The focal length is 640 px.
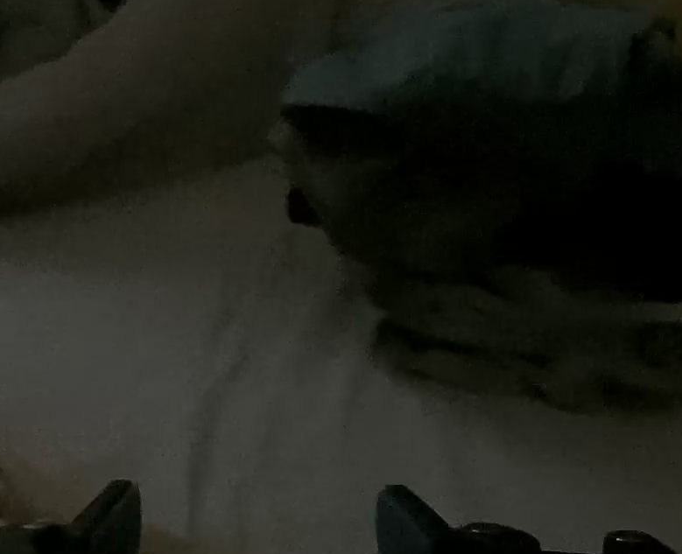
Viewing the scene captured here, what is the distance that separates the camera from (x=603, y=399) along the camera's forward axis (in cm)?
35.2

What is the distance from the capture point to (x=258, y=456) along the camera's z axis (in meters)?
0.33

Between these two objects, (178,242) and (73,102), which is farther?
(73,102)

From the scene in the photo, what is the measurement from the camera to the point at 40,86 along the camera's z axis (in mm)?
683

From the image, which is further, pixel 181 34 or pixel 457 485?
pixel 181 34

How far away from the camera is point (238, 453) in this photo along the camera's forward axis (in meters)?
0.33

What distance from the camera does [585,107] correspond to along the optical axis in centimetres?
34.5

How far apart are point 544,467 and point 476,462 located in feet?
0.12

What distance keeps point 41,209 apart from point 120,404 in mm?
393

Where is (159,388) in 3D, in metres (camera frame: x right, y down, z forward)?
(-0.109, 0.067, 0.380)

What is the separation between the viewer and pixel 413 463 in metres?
0.32

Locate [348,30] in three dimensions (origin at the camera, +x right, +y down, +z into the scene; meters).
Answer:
(0.016, -0.319, 0.805)

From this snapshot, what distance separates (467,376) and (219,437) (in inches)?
5.81

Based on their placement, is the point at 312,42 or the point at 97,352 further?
the point at 312,42

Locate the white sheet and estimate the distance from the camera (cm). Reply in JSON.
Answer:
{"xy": [178, 323], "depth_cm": 44.7}

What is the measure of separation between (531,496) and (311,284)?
0.25m

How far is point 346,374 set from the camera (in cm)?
38.9

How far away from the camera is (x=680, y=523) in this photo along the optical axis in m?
0.26
